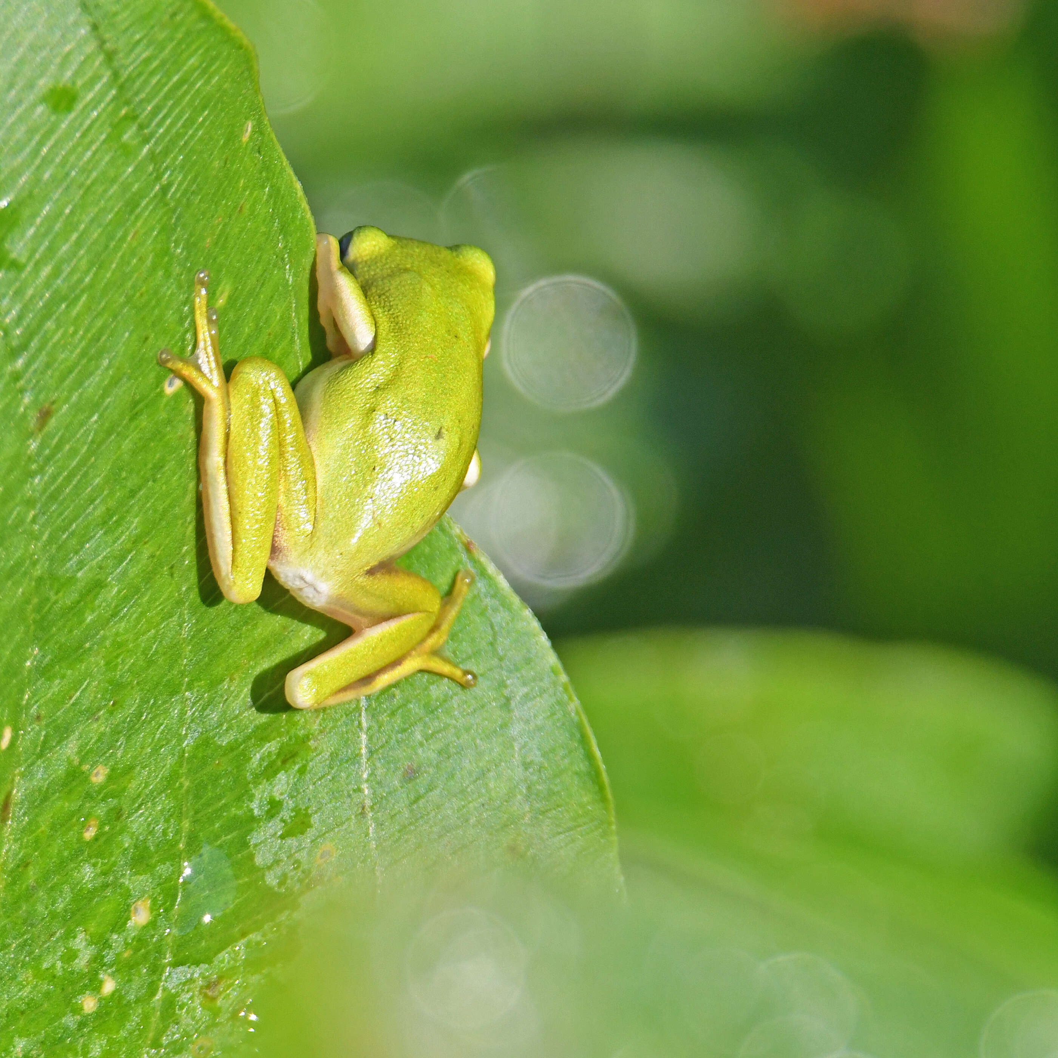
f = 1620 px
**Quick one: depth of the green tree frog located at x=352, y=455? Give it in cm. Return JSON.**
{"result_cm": 12.4}

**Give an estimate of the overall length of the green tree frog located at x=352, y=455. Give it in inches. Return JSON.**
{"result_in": 1.4}

